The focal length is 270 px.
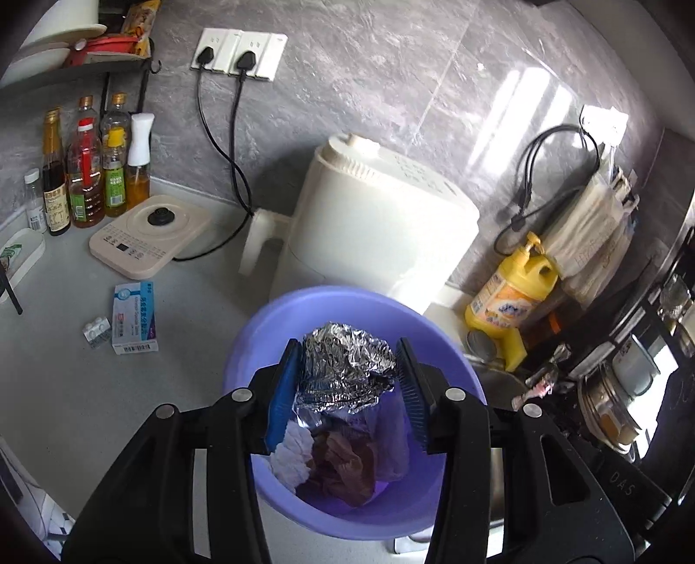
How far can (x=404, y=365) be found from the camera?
0.102 metres

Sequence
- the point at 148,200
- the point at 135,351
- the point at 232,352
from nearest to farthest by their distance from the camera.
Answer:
the point at 232,352 < the point at 135,351 < the point at 148,200

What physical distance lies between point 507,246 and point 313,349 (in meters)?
0.520

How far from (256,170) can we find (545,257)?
0.591 metres

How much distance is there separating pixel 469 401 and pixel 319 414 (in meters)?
0.186

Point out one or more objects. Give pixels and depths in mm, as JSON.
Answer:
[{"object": "purple bucket", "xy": [260, 330], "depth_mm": 166}]

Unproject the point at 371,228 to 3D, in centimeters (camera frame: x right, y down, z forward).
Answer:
(2.3, -4.7, 24.6)

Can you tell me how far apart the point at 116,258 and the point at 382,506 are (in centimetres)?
46.9

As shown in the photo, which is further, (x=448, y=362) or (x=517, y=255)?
(x=517, y=255)

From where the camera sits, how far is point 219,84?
1.141ft

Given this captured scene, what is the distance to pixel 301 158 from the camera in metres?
0.435

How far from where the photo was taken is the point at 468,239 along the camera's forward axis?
10.30 inches

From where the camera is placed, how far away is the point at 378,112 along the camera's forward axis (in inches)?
14.79

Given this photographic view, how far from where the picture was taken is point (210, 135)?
39.5cm

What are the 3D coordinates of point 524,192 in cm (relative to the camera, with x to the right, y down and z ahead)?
(33.4, -16.2, 40.3)

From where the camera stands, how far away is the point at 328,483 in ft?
0.561

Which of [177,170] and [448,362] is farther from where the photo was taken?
[177,170]

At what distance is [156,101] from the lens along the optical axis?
353 mm
